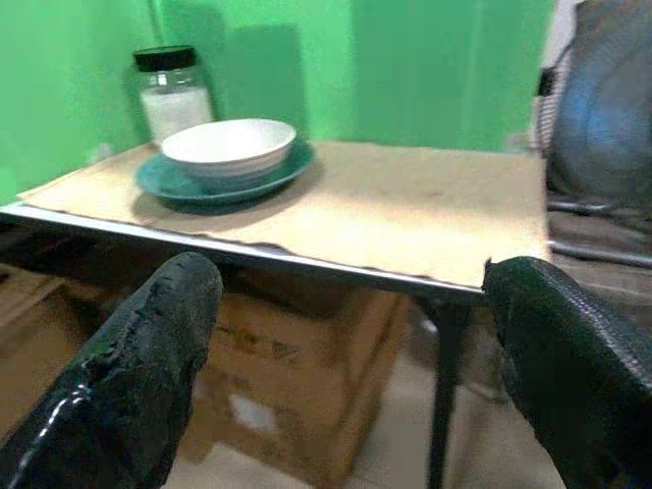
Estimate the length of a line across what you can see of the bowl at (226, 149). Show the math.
Physical span: about 13.3 cm
Edge pixels: (167, 157), (292, 141)
Span in the image = sqrt((292 - 167)^2 + (157 - 141)^2) = 126 px
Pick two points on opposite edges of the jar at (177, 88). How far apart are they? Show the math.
Physical span: about 10.0 cm
Edge pixels: (140, 100), (204, 81)
Span in the image = sqrt((204 - 140)^2 + (100 - 81)^2) = 67 px
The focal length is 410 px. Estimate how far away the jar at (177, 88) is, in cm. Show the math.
Distance = focal length * physical span / span in the image = 410 * 10.0 / 67 = 61.2 cm
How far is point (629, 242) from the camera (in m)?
0.82
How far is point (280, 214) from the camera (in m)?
0.44
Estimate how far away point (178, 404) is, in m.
0.07
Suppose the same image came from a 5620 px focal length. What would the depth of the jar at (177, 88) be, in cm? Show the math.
Distance = focal length * physical span / span in the image = 5620 * 10.0 / 67 = 838.8 cm
